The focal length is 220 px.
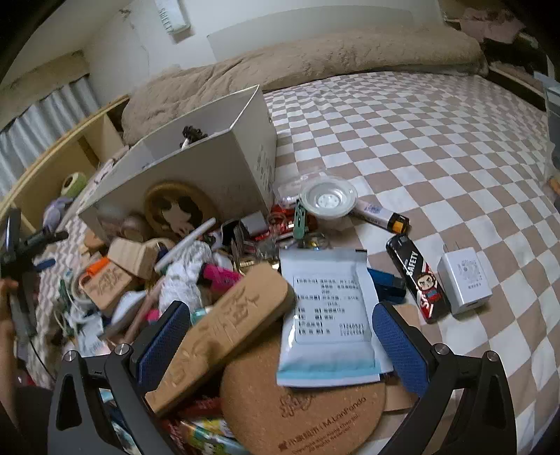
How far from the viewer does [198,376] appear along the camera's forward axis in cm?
10.7

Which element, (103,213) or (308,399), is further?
(103,213)

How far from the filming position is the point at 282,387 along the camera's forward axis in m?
0.10

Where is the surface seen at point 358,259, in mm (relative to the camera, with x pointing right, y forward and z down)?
(59, 158, 15)

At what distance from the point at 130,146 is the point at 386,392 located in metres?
1.25

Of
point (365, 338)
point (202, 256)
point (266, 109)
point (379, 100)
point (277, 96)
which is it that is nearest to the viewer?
point (365, 338)

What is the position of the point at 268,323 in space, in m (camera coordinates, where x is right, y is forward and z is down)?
(-0.008, 0.118, 0.048)

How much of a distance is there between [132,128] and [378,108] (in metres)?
1.08

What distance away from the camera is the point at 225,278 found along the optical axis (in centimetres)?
15.4

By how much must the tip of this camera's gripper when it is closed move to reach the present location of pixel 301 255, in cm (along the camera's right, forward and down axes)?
(1.3, 2.8, -2.6)

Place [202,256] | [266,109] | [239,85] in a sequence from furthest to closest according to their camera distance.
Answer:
1. [239,85]
2. [266,109]
3. [202,256]

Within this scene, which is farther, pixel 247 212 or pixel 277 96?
pixel 277 96

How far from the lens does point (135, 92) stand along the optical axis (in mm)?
796

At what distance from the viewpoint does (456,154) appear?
0.23m

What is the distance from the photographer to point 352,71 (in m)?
0.64

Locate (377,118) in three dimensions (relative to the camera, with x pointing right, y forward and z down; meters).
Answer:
(0.193, 0.355, -0.247)

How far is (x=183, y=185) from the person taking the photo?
19.8 cm

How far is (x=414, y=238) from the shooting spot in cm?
17.4

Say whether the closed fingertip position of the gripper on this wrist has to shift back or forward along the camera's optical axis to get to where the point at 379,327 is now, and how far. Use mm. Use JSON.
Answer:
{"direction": "back", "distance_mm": 31}

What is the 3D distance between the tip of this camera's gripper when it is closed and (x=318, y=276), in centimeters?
2.9

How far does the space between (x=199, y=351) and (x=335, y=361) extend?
8.3 centimetres

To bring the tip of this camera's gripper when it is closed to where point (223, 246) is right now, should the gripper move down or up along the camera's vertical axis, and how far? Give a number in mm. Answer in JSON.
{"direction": "up", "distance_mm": 30}

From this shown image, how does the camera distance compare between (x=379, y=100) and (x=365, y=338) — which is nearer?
(x=365, y=338)

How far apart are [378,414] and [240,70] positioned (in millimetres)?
1073

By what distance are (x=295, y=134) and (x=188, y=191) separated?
0.27m

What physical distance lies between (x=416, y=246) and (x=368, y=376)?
115mm

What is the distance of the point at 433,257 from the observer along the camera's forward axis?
15.6 centimetres
